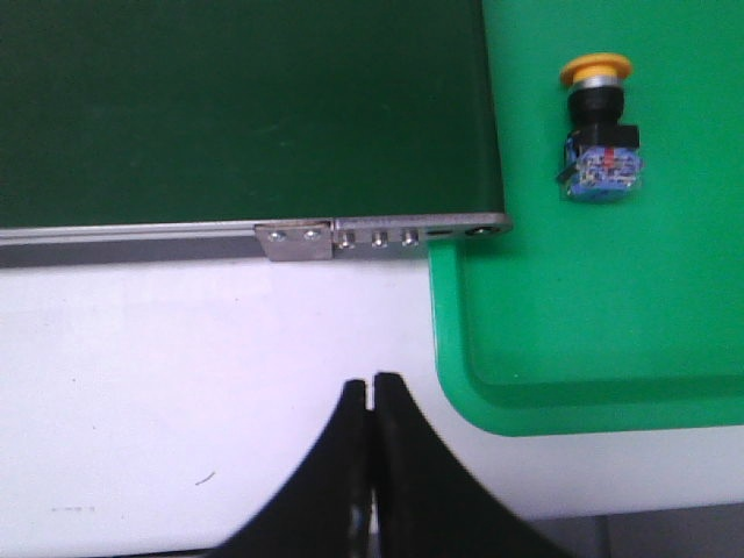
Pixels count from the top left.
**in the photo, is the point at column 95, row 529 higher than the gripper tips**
No.

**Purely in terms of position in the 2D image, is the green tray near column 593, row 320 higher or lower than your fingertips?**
Higher.

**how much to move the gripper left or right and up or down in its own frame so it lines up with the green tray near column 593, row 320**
11.9 cm to the right and 6.8 cm down.

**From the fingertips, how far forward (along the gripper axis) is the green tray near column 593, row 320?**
18.8 cm.

